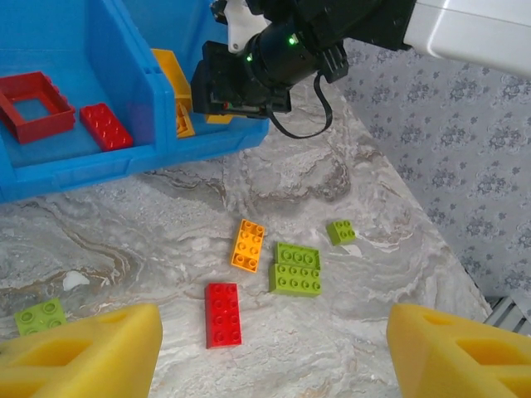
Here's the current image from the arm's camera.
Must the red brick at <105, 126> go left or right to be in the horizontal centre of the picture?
right

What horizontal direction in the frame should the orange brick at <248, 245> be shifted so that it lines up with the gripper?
right

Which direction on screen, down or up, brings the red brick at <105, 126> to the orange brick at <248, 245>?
down

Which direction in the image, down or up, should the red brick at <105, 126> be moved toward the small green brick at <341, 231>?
down

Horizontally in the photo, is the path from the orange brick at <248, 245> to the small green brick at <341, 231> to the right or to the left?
right

